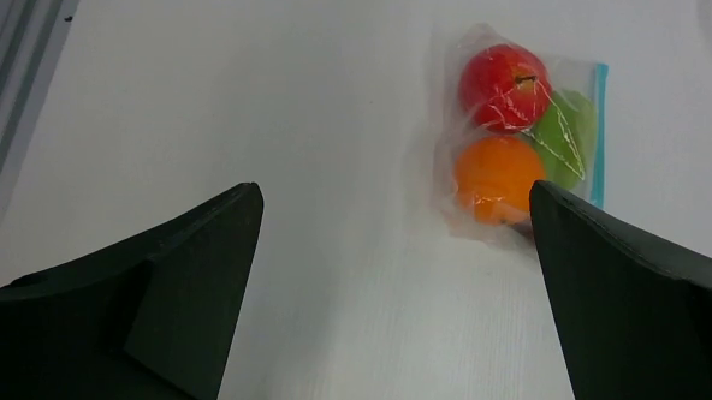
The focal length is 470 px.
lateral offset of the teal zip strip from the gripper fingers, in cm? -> 21.1 to the right
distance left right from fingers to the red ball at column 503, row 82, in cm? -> 8.8 to the right
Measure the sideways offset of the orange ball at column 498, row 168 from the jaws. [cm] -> 8.3 to the right
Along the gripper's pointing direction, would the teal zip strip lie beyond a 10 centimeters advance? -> yes
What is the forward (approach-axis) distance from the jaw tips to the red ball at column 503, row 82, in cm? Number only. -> 19.8
